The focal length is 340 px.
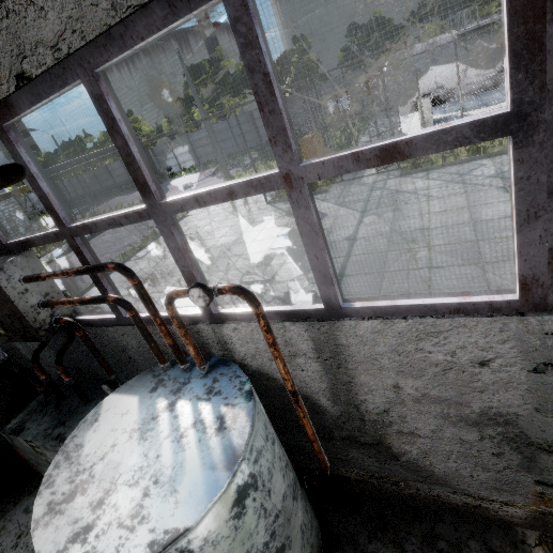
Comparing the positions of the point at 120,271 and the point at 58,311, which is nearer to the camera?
the point at 120,271

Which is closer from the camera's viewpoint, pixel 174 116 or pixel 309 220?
pixel 309 220

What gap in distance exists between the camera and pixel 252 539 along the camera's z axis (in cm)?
273

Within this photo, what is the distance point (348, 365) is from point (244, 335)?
3.31 ft

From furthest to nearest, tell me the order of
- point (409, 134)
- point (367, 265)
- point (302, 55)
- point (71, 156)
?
point (71, 156) > point (302, 55) > point (367, 265) > point (409, 134)

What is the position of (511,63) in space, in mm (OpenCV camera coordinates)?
(1128, -1027, 1626)

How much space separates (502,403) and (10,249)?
5347 millimetres

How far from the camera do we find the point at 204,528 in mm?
2379

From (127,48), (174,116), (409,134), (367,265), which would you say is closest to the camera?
(409,134)

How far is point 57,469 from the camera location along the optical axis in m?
3.10

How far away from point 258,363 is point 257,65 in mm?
2649

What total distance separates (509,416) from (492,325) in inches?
36.3

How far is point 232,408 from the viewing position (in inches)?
120

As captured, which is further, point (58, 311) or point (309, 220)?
point (58, 311)

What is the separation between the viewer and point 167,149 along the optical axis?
133ft

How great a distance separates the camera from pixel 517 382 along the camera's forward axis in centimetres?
260

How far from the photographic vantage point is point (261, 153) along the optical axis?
27.6 meters

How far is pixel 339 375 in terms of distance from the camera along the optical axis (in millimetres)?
3223

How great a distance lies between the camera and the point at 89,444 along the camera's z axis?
10.6 ft

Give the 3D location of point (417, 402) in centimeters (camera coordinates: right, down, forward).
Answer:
(121, 108, 307)

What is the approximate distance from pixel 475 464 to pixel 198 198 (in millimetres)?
3398

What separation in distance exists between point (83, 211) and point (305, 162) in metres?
43.9

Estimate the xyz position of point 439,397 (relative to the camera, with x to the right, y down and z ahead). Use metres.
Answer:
(1.34, 0.99, 2.95)
